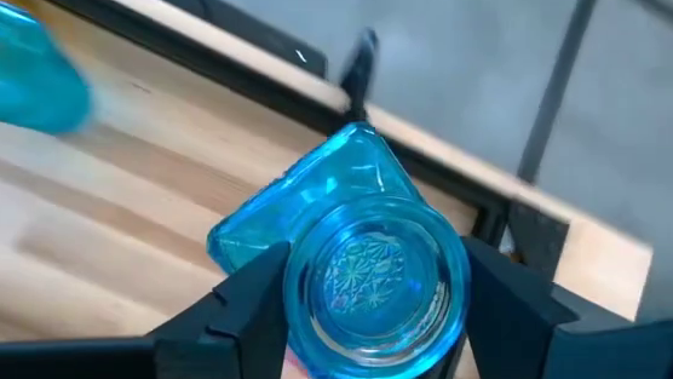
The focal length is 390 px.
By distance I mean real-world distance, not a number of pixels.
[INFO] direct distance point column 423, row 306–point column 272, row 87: 270 millimetres.
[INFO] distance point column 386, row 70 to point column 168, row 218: 1125 millimetres.
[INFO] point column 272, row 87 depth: 327 millimetres.
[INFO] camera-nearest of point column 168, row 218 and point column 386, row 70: Point column 168, row 218.
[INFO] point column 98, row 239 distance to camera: 301 millimetres.
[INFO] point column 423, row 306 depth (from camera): 93 millimetres.
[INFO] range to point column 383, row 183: 122 millimetres.
